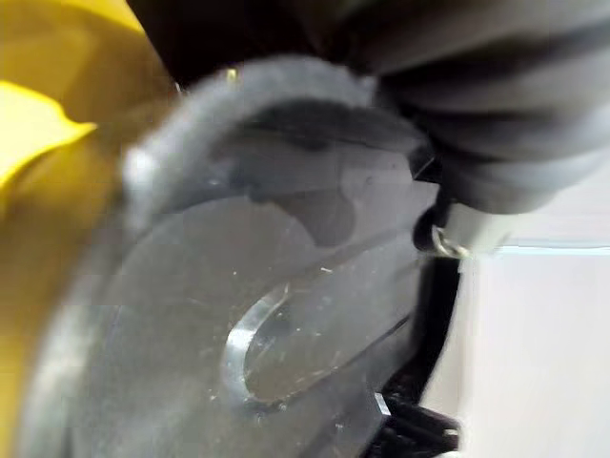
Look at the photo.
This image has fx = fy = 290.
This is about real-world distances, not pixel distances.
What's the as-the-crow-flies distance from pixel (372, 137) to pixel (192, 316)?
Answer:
It's about 3.2 inches.
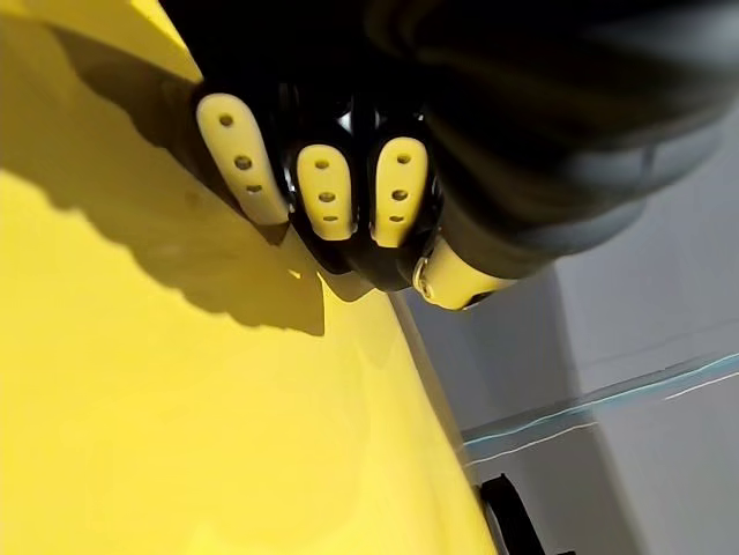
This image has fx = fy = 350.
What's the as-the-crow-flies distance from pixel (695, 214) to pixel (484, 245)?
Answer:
It's about 33.5 inches.
